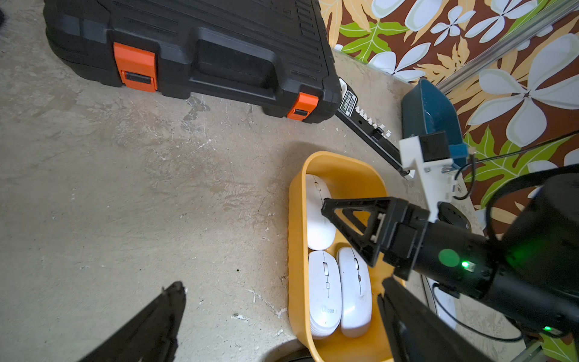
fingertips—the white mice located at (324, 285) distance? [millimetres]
The separation between the fingertips and the white mice located at (324, 285) measures 193 millimetres.

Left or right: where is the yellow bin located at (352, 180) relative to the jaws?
From the hand's current position, the yellow bin located at (352, 180) is to the right.

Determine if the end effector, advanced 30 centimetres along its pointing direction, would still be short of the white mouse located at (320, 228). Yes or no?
no

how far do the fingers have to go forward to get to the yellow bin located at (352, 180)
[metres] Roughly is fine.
Moving straight along its axis, the tool tip reaches the level of the yellow bin located at (352, 180) after 0.25 metres.

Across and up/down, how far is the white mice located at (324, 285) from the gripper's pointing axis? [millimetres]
In the gripper's own frame, pointing the fingers straight at the white mice located at (324, 285) calls for a shift of 48 millimetres right and 149 millimetres down.

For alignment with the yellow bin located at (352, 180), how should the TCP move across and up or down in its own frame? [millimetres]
The alignment correction needed for the yellow bin located at (352, 180) in gripper coordinates is 115 millimetres right and 77 millimetres down.

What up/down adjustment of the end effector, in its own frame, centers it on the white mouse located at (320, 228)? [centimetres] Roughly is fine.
In gripper coordinates, the vertical correction needed to align with the white mouse located at (320, 228) is 10 centimetres down.

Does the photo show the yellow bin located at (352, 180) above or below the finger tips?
In the photo, the yellow bin located at (352, 180) is above the finger tips.

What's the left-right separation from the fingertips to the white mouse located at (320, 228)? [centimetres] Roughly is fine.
In the left-right direction, the white mouse located at (320, 228) is displaced from the claw by 5 centimetres right.

